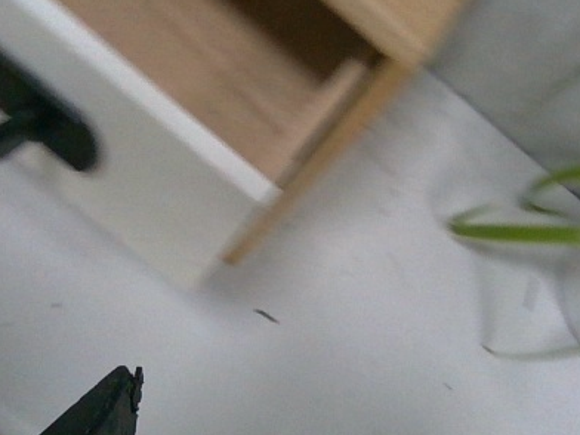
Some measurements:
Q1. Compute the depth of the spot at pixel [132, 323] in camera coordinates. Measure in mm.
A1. 346 mm

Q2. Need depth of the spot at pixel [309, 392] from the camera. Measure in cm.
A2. 37.7 cm

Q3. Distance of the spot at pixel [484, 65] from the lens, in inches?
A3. 22.6 in

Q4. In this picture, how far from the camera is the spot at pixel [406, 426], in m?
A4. 0.398 m

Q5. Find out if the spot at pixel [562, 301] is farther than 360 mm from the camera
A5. yes

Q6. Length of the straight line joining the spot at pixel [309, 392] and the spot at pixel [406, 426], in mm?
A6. 76 mm

